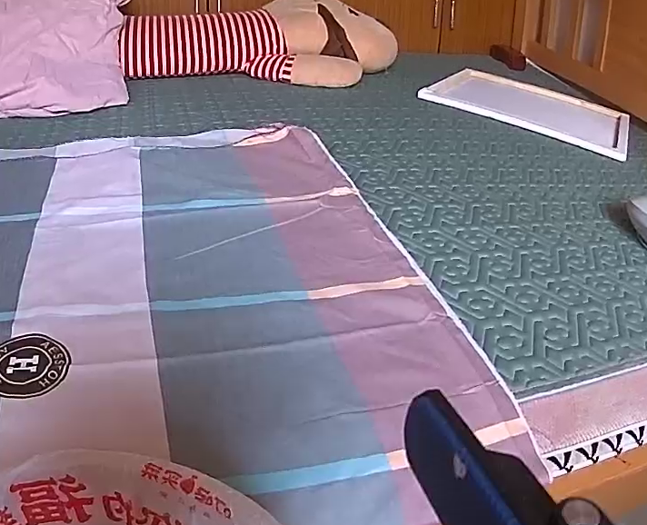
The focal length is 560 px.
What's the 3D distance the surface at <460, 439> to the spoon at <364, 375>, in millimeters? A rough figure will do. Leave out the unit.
Not in the image.
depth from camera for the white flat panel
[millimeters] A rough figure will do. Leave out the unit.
1250
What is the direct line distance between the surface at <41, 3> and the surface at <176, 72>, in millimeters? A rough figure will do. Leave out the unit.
357
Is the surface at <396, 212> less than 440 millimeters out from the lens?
No.
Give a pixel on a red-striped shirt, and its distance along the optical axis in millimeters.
<250, 43>, 1233 millimeters
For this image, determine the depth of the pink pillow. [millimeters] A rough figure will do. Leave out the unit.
950
